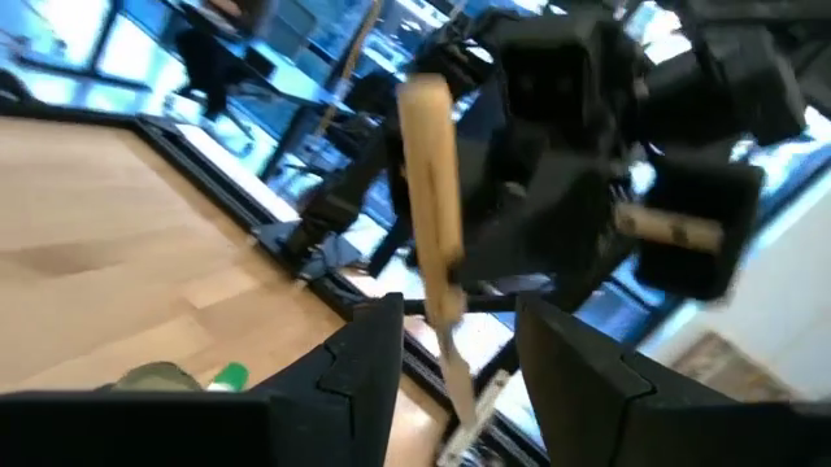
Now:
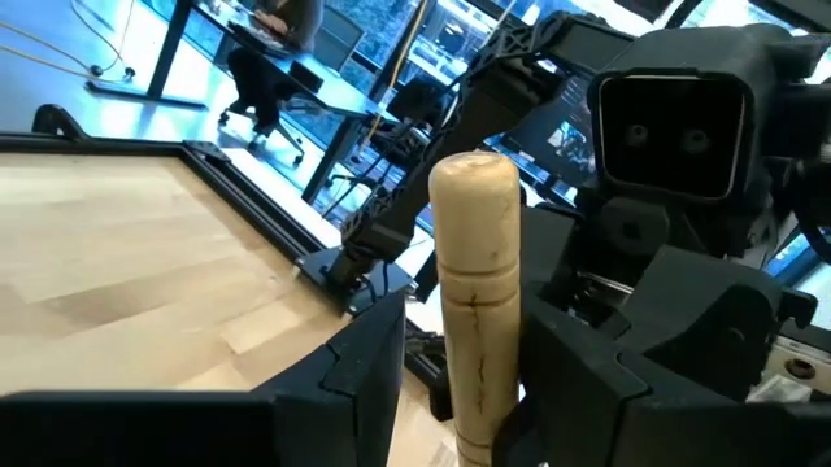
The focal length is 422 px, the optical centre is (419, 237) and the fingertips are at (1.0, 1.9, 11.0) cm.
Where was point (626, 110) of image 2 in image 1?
[519, 67]
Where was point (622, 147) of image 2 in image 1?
[519, 92]
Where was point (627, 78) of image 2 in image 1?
[518, 48]
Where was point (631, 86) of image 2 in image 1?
[521, 52]
